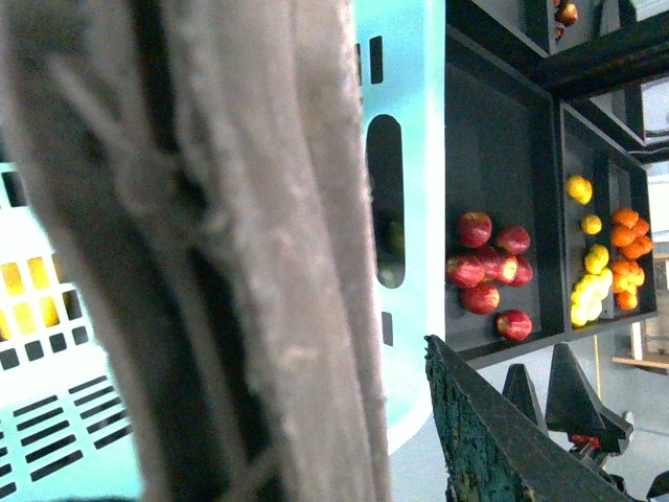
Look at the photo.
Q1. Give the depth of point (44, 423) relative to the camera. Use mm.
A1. Maybe 255 mm.

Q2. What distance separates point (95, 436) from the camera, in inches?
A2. About 10.4 in.

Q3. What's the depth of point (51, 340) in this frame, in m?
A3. The camera is 0.272 m from point (51, 340).

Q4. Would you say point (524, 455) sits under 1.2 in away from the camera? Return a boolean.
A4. False

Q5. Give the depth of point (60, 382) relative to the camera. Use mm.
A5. Maybe 268 mm.

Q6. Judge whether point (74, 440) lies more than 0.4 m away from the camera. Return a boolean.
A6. False

